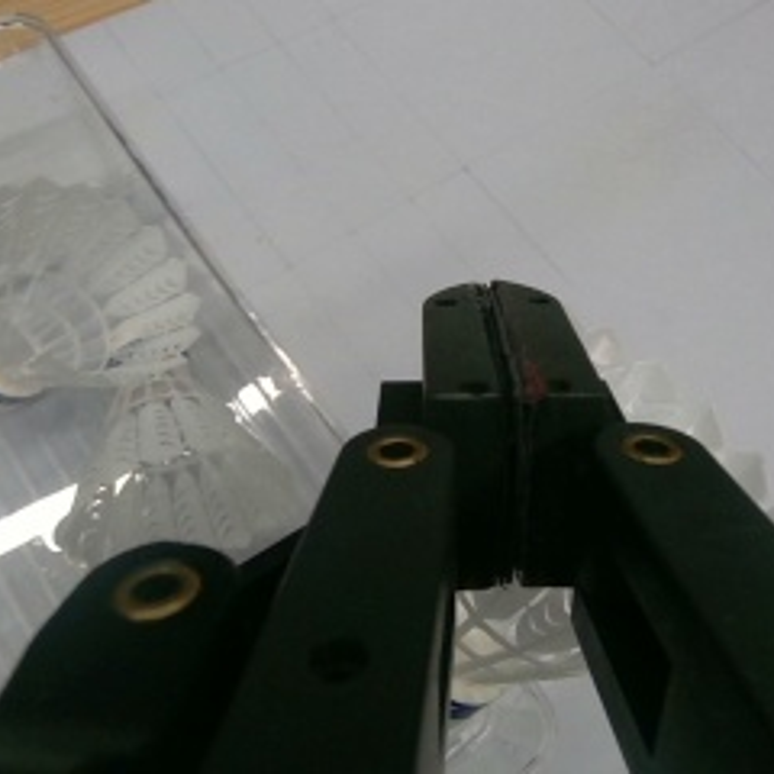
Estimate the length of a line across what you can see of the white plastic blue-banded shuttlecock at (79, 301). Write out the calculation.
Actual size: about 5.9 cm
Opposite edges: (79, 185), (79, 385)
Size in the image = 385 - 185 = 200 px
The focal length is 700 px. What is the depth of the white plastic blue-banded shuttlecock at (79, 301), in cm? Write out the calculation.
Depth = focal length * actual size / size in the image = 700 * 5.9 / 200 = 20.6 cm
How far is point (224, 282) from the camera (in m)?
0.272
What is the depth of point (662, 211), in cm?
31.2
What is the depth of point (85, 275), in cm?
21.3
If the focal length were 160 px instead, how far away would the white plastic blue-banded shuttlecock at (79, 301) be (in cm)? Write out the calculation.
Depth = focal length * actual size / size in the image = 160 * 5.9 / 200 = 4.7 cm
